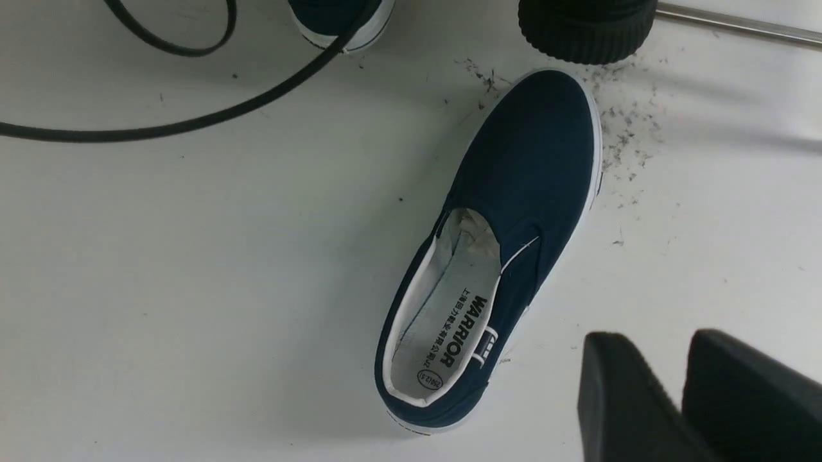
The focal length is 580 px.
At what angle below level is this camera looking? Approximately 67 deg
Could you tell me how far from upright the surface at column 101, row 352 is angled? Approximately 90 deg
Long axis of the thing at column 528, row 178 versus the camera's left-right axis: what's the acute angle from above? Approximately 59 deg
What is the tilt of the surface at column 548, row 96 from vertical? Approximately 77 deg
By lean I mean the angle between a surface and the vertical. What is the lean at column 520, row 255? Approximately 40 deg
